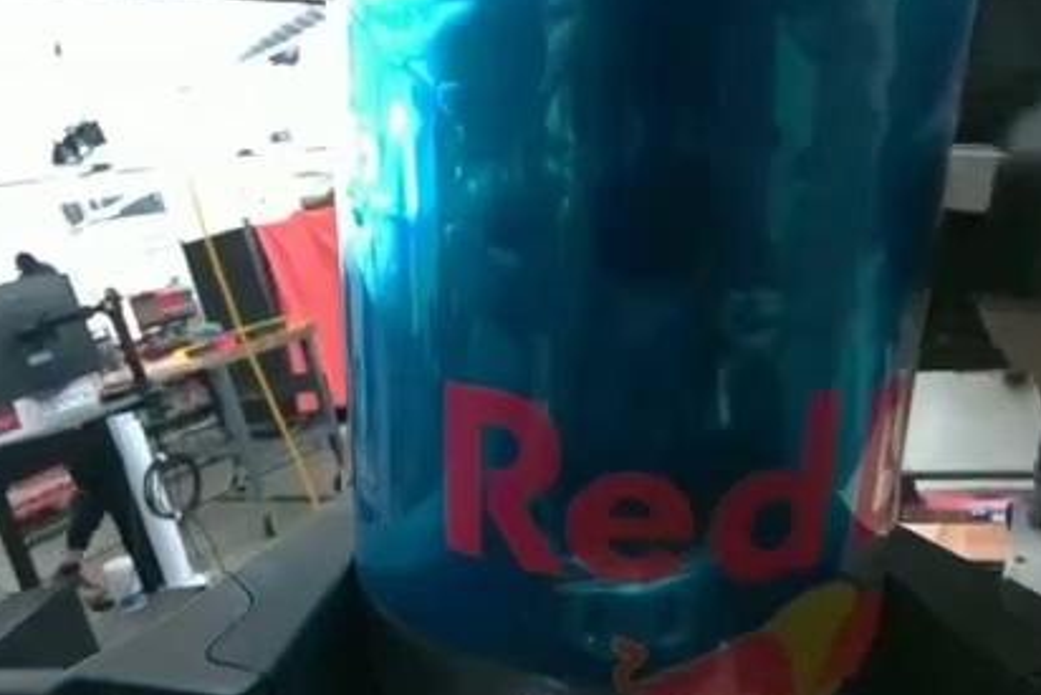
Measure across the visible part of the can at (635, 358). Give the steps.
Actual span ≈ 4.9 cm
Edge pixels: (349, 358), (913, 358)
Apparent span = 913 - 349 = 564 px
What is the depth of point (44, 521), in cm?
355.1
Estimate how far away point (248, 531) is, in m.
4.14
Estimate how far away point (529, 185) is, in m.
0.06
